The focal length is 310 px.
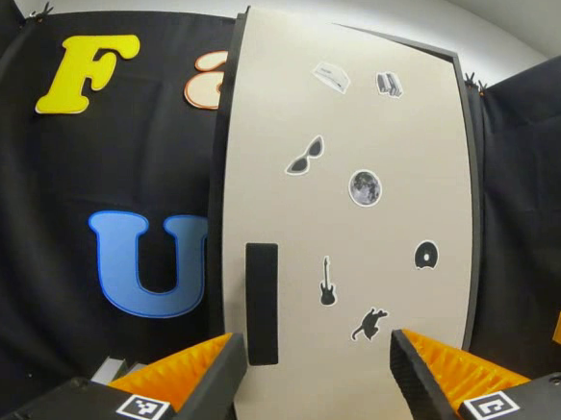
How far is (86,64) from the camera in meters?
0.735

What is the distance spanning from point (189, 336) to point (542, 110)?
1.405 m

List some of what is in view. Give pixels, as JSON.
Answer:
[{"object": "beige door", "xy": [356, 225]}, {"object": "black handle", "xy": [262, 304]}]

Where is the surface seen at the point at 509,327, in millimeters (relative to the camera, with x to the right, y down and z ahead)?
(735, 463, 739)

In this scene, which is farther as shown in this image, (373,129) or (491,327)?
(491,327)

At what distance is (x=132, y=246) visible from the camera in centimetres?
74.6

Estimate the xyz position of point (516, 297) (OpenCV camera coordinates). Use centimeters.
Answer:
(75.0, 34.5, 74.7)

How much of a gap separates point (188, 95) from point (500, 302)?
4.104ft

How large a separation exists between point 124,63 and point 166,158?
402mm

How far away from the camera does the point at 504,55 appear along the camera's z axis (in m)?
1.361

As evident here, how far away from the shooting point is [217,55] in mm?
894

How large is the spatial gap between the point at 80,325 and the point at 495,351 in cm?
128.8

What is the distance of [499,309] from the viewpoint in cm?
78.1

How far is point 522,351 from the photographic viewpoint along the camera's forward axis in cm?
67.7

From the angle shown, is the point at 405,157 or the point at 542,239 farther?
the point at 542,239

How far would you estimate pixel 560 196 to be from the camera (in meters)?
0.658

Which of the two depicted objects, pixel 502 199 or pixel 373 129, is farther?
pixel 502 199

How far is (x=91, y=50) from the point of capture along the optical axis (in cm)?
74.3
